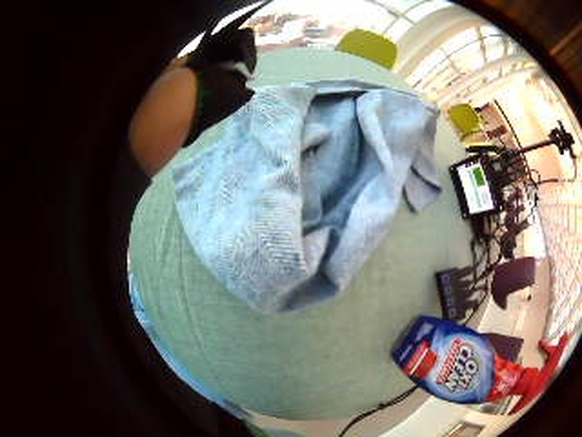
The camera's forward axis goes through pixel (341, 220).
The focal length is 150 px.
The distance from pixel (413, 179) to pixel (364, 264) is 15.7 cm.
As the crow flies, pixel (277, 326) to pixel (362, 113) is 24.8 cm.
Of pixel (388, 326) and pixel (413, 179), the camera is farther from pixel (413, 179).
The depth of pixel (362, 113) is 14.6 cm.
Pixel (277, 326) is at a depth of 11.2 cm.
Judging by eye, pixel (295, 334) is 11.6 cm from the camera.
